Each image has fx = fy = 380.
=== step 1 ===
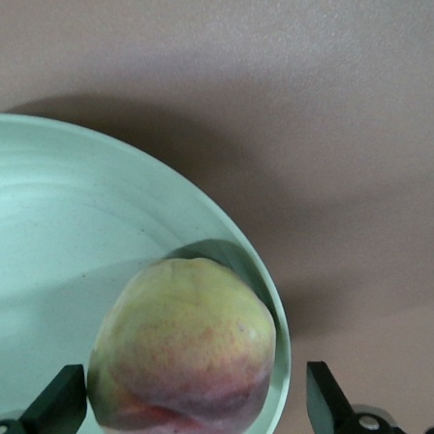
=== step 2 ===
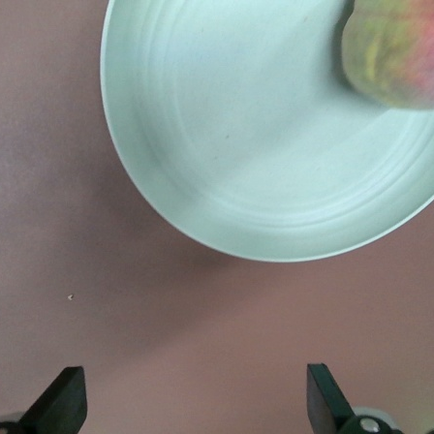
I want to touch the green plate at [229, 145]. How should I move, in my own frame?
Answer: right: 1.7 centimeters, up: 10.7 centimeters, forward: 9.5 centimeters
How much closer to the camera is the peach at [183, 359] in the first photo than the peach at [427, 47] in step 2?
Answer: 3.6 centimeters
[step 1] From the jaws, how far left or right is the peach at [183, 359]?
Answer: left: 0.2 centimeters
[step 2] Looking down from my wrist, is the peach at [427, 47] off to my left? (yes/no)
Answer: no
